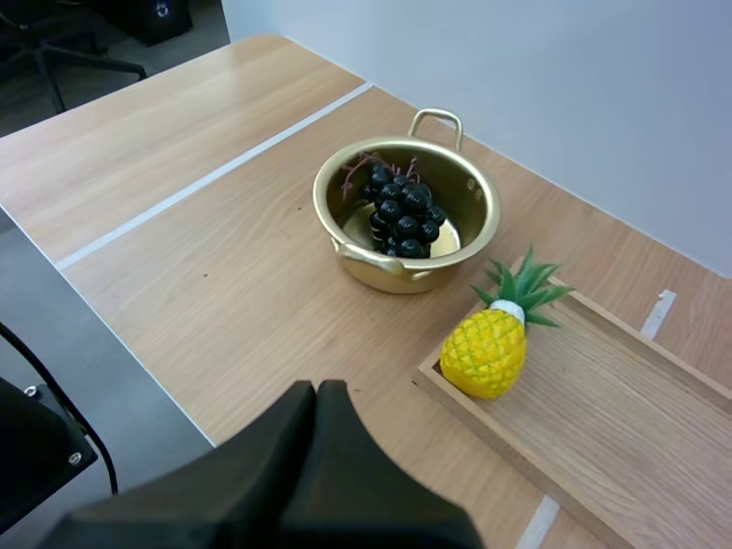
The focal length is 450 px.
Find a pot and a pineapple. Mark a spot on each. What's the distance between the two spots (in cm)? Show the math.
Pot: pixel (463, 191), depth ~ 43.9 cm
Pineapple: pixel (484, 351), depth ~ 31.1 cm
Difference in the image plane ~ 13.8 cm
Depth difference = 43.9 - 31.1 = 12.8 cm
Distance = sqrt(difference in the image plane**2 + depth difference**2) = sqrt(13.8**2 + 12.8**2) = 18.8 cm
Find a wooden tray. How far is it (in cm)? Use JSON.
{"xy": [613, 426], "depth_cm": 34.3}
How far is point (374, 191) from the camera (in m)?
0.438
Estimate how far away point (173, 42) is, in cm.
202.4
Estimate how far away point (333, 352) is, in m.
0.376
